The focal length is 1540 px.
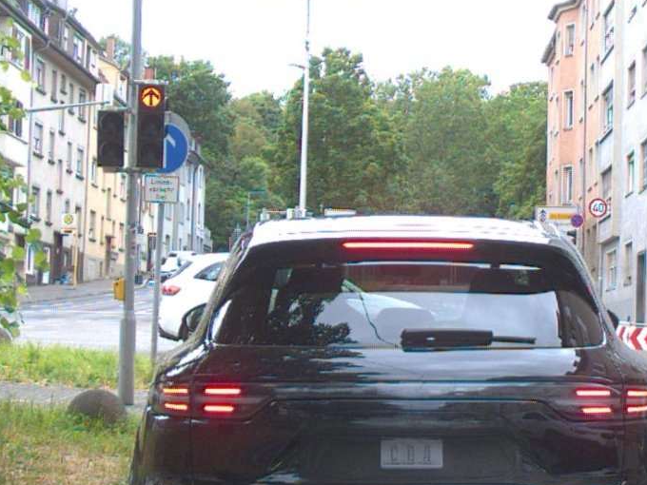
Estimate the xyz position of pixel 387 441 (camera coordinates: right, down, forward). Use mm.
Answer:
(202, 597, 4829)

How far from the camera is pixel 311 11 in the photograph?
1863 inches

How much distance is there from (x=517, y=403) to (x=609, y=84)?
48.3 meters

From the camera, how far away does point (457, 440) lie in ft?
15.8

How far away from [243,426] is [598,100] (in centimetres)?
5013

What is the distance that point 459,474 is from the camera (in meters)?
4.92

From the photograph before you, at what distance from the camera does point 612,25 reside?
2064 inches

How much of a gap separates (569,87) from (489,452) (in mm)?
60851

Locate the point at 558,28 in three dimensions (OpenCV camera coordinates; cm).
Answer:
(1028, -891, 6645)

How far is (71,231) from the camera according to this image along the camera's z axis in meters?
73.4

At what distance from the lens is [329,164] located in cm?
6116

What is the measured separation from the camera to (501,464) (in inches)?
190

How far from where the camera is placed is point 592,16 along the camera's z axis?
5934 centimetres

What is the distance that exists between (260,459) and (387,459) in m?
0.41

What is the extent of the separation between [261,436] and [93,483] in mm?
4779

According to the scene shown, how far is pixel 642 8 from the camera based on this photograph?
4608 centimetres

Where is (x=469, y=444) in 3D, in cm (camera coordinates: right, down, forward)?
(47, 62, 488)
